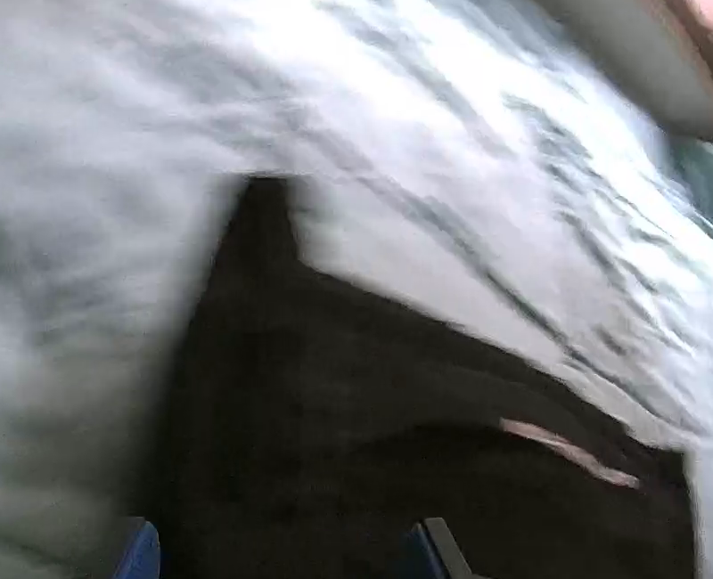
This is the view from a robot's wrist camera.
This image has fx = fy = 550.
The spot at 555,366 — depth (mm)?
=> 525
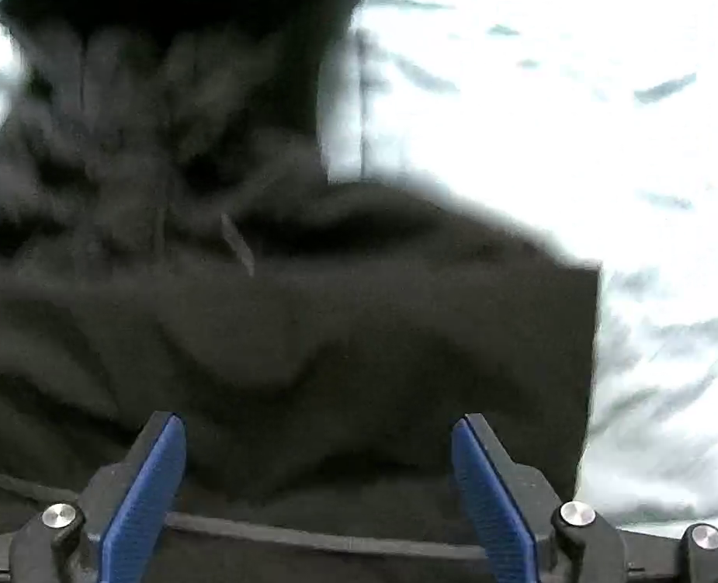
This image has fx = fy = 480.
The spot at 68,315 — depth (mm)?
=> 200
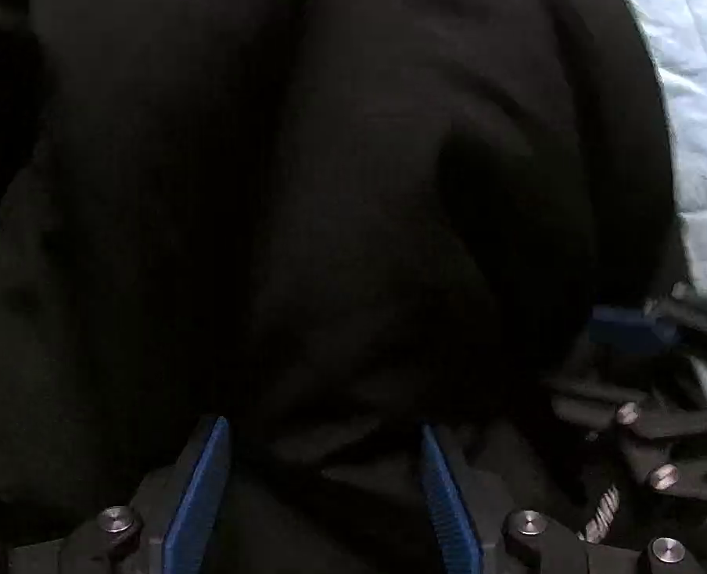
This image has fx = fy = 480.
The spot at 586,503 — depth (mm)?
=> 135
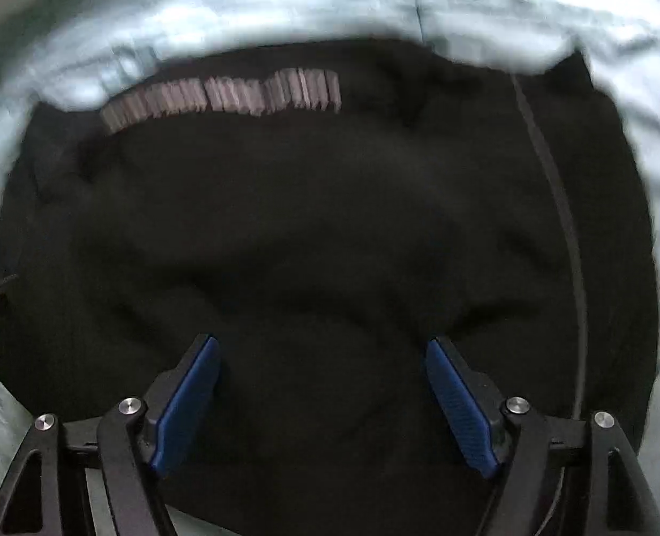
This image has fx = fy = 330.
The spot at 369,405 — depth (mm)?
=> 114
